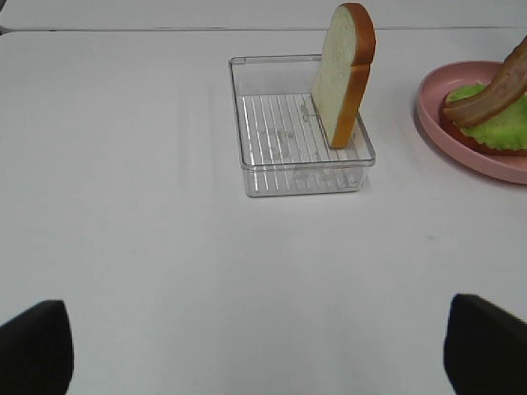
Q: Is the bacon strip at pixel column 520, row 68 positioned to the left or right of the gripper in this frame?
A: Right
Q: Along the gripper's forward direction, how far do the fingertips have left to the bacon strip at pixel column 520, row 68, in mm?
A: 366mm
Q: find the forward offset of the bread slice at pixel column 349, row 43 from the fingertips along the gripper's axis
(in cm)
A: 38.3cm
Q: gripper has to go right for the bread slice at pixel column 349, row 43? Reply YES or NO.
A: YES
